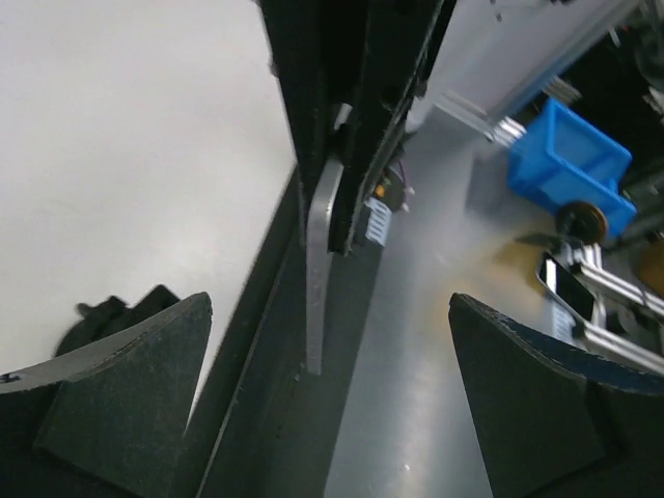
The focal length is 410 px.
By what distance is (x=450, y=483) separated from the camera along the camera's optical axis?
50.9 cm

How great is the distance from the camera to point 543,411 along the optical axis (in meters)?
0.08

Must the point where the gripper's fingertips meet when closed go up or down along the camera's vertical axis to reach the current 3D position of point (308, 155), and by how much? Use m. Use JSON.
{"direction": "up", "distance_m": 0.058}

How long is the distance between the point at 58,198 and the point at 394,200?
0.45m

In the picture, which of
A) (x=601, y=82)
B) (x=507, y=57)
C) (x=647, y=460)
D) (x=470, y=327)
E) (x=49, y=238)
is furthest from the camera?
(x=601, y=82)

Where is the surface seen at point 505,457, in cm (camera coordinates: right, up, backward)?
(4.4, -5.2, -10.3)

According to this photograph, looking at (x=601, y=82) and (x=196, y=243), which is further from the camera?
(x=601, y=82)

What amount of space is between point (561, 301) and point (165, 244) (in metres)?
0.65

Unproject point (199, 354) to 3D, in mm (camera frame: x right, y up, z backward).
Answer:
(-46, -34, -139)

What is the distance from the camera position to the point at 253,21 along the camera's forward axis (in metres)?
0.67

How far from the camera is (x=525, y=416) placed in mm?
93

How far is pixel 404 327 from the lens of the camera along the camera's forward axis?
567mm

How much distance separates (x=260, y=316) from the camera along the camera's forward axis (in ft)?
1.63

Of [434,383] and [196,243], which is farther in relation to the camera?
[434,383]

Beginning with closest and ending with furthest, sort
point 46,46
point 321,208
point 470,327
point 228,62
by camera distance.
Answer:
point 470,327 → point 321,208 → point 46,46 → point 228,62

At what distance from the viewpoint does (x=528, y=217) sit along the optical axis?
0.77m

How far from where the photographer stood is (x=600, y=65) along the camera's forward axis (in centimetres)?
225.3

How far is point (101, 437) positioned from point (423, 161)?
69.4 cm

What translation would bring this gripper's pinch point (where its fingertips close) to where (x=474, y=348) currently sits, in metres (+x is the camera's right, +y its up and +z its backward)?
(0.045, -0.012, 0.023)

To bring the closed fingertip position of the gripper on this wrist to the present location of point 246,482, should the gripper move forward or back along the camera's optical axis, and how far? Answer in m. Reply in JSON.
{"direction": "forward", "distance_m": 0.268}

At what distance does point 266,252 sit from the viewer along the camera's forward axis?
0.53 meters

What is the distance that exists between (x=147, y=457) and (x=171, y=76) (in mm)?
587

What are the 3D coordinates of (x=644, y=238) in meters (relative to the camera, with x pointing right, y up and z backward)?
(1.915, 0.108, -2.480)

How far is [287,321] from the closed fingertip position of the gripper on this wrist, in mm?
363

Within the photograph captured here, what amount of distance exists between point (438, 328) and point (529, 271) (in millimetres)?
244

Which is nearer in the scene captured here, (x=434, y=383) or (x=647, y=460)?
(x=647, y=460)

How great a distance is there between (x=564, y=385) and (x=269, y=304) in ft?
1.46
